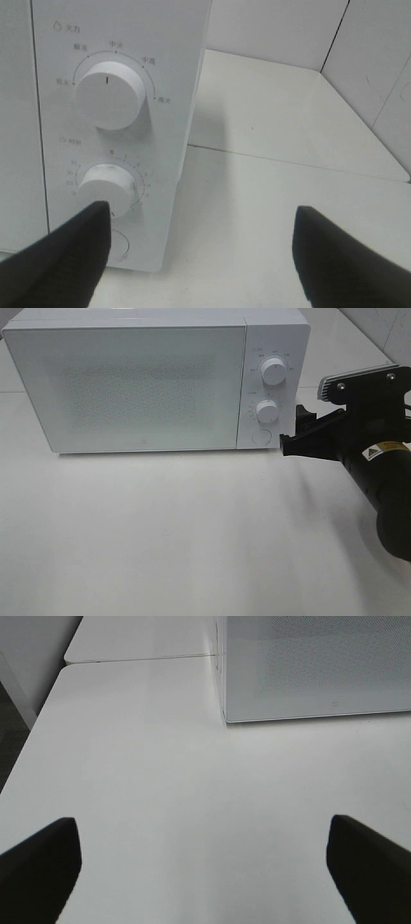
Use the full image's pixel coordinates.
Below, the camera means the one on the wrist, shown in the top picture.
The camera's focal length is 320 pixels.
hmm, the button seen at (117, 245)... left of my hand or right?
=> left
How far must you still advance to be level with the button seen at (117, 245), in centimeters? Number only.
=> 11.0
